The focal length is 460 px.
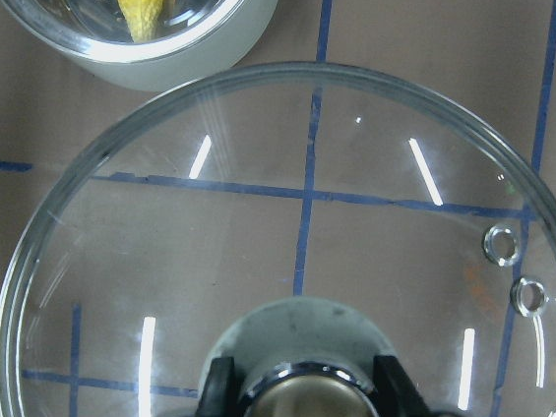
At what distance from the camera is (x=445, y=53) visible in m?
0.484

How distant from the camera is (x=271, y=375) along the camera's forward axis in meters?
0.132

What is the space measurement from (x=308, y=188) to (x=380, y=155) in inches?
3.23

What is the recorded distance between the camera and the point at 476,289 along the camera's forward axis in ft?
1.649

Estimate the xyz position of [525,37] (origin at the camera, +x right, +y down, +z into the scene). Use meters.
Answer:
(0.258, -0.178, 0.482)

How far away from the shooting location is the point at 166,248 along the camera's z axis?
0.478 m

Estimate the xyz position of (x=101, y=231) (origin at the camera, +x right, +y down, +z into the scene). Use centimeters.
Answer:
(-18.2, 2.4, 47.0)

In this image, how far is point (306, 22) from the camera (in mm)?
483

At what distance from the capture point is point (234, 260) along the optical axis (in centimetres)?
49.9

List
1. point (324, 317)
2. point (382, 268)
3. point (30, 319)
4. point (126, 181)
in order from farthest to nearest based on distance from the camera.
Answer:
1. point (382, 268)
2. point (126, 181)
3. point (30, 319)
4. point (324, 317)

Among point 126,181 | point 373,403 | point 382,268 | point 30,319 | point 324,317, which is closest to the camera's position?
point 373,403

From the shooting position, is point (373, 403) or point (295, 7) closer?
point (373, 403)

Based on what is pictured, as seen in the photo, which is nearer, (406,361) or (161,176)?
(161,176)

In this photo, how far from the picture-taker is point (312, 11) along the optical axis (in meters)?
0.483

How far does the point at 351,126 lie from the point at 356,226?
4.22 inches

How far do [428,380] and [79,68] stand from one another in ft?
1.675

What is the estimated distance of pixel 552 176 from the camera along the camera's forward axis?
0.492m

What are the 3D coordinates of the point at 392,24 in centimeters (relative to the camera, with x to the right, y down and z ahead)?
(11.9, -19.2, 48.3)

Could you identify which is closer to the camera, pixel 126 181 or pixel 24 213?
pixel 126 181

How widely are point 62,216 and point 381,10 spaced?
0.409m

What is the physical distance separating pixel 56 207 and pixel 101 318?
0.324m

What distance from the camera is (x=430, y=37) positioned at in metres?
0.483

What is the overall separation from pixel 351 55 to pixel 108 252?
327mm
